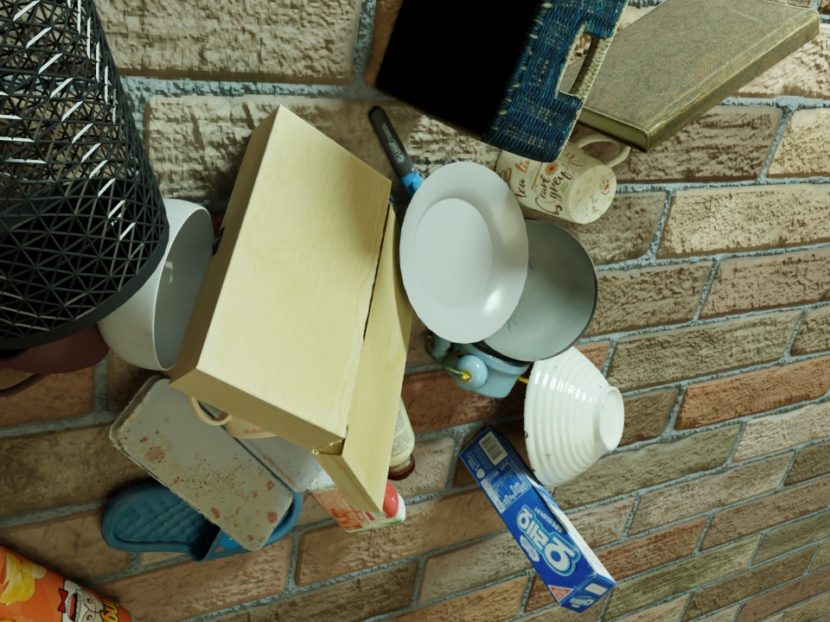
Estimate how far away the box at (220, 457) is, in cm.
75.4
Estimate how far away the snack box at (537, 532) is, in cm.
91.4
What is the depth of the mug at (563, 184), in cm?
78.5
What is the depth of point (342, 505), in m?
0.865
